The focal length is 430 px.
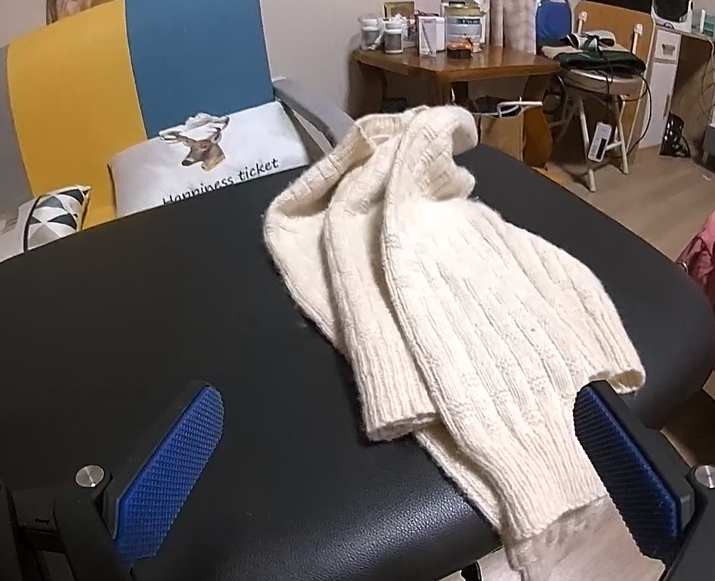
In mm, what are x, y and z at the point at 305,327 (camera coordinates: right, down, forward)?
(-44, 32, 357)

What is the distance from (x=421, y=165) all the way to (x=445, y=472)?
0.897ft

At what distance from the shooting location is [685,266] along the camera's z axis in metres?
0.594

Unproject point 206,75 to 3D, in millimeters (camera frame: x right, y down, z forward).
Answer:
(-406, -550, 958)

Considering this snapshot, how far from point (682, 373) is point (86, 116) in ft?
4.131

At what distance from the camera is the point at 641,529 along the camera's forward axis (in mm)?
63

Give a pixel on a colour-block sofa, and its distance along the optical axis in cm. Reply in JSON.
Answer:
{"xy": [124, 91], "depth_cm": 88.9}

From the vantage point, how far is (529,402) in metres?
0.244

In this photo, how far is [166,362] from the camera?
33.7 centimetres

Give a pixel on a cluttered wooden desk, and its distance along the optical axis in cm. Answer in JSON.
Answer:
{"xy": [457, 67], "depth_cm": 101.3}

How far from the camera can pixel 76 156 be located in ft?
2.961

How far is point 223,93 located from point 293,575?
1086 mm

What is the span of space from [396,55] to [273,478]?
1283 mm

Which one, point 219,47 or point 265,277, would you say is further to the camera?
point 219,47

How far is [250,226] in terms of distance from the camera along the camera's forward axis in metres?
0.493

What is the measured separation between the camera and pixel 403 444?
0.264 meters

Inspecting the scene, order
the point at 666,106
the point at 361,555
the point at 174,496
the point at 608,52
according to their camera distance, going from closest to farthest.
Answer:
the point at 174,496 < the point at 361,555 < the point at 608,52 < the point at 666,106

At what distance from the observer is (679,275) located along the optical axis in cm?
36.2

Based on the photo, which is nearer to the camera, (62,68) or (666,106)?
(62,68)
